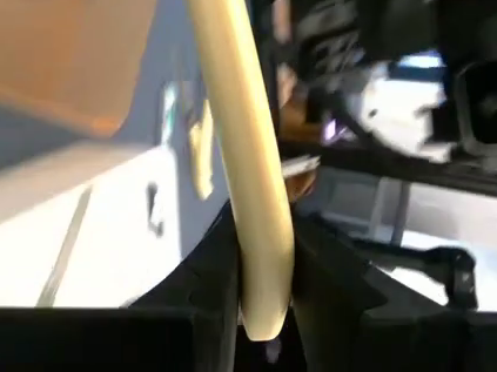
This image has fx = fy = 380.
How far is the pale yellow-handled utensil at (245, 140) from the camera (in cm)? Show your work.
True size ≈ 1.2 cm
Edge pixels: (220, 145), (274, 135)
Size in pixels = √((274 - 220)² + (145 - 135)²) = 55 px
Distance from the camera = focal length · true size / size in pixels = 380 · 1.2 / 55 = 8.3 cm
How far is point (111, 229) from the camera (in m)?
0.361
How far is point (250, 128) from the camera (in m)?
0.084
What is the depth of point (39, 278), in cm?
29.7
